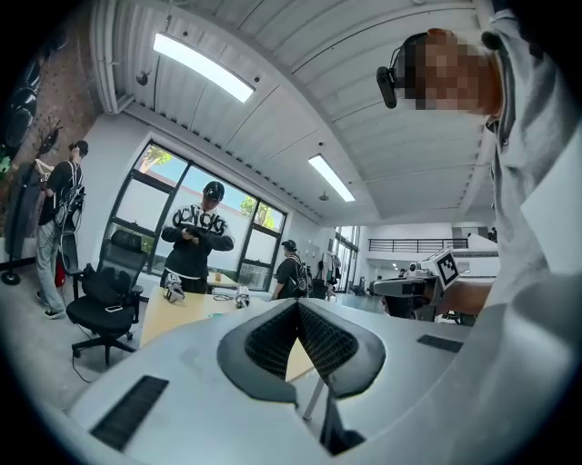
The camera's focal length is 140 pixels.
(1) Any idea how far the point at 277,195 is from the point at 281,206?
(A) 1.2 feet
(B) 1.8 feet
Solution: (A)
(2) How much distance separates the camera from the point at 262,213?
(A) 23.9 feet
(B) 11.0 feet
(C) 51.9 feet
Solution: (B)
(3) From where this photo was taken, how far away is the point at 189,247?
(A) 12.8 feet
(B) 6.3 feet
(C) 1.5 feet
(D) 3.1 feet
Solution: (D)
